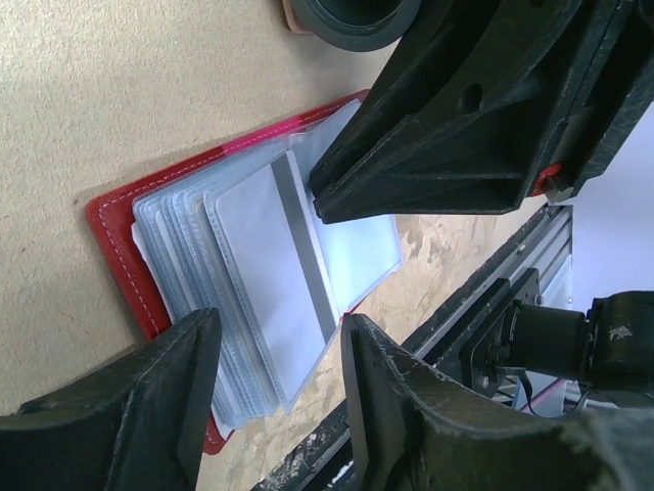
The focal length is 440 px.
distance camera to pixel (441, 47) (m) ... 0.150
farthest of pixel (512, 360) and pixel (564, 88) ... pixel (512, 360)
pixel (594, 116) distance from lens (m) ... 0.143
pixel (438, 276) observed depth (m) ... 0.335
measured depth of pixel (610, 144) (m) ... 0.148
